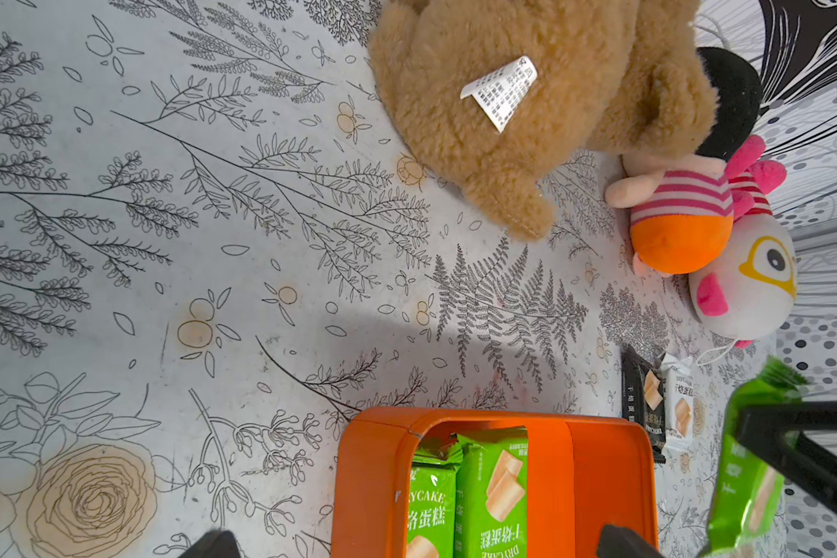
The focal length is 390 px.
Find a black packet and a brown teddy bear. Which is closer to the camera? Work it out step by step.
Black packet: at (644, 407), depth ≈ 32.5 cm
Brown teddy bear: at (529, 17), depth ≈ 16.2 cm
Depths: 16.2 < 32.5
Closer: brown teddy bear
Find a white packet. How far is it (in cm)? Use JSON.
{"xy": [676, 366], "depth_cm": 37.1}
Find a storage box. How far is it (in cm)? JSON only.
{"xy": [591, 465], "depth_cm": 27.5}
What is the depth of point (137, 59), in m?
0.163
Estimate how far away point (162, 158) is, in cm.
16.4
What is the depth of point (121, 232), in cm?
15.4
